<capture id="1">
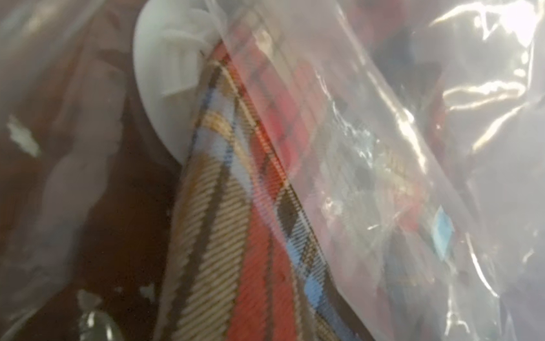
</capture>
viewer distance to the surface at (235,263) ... 3 in.
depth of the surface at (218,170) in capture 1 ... 4 in.
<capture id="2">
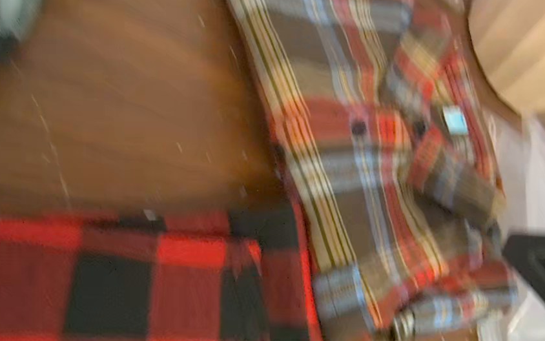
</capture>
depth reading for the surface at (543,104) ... 18 in.
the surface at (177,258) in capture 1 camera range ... 3 in.
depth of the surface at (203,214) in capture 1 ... 3 in.
